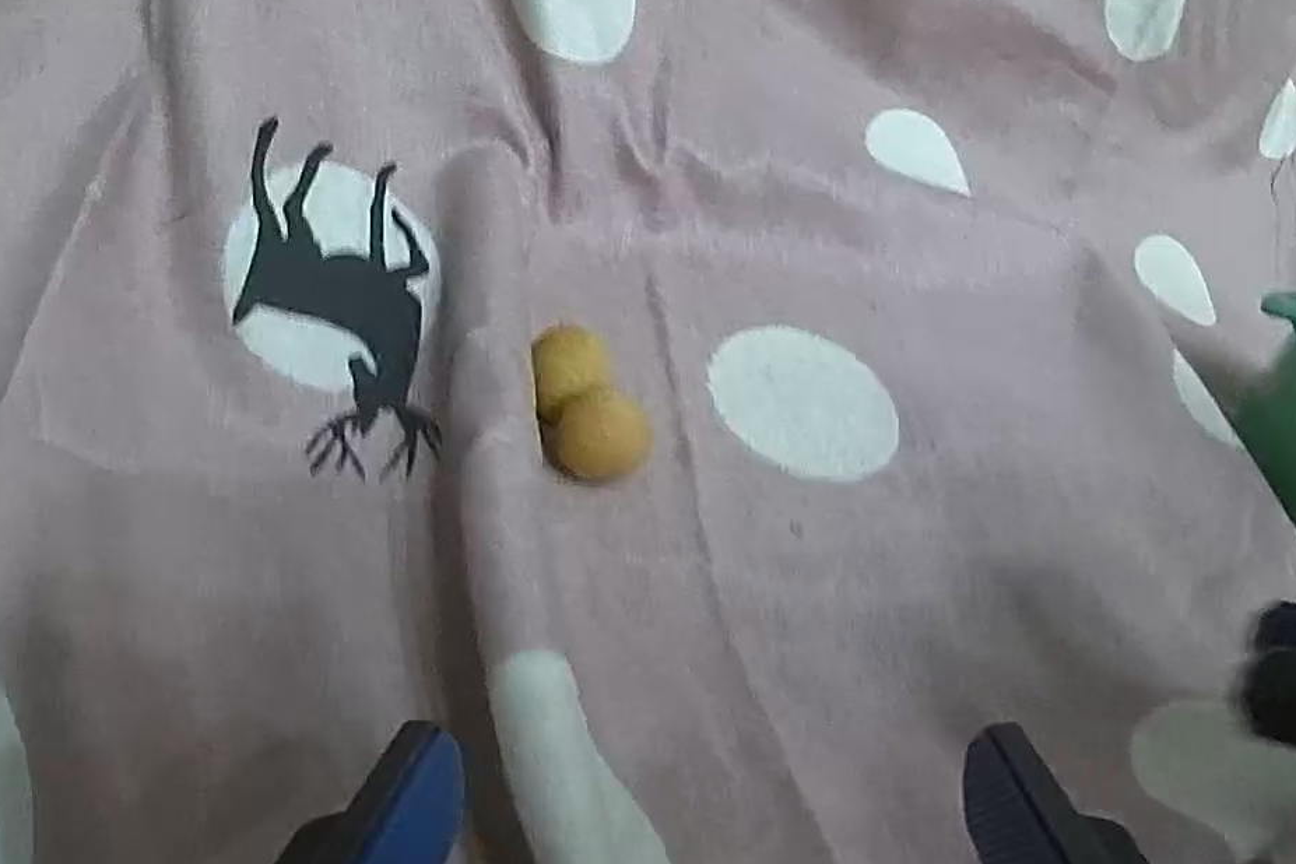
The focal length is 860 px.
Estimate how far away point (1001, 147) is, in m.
0.415
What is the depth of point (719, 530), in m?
0.240
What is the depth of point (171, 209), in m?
0.193
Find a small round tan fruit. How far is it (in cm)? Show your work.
Pixel: (600, 438)
Edge pixels: (573, 476), (630, 398)
Apparent size = √((630 − 573)² + (476 − 398)²) = 97 px
Actual size ≈ 2.6 cm
Depth = focal length × actual size ÷ apparent size = 860 × 2.6 ÷ 97 = 23.1 cm
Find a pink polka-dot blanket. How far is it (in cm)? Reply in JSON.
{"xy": [896, 21], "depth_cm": 35.0}
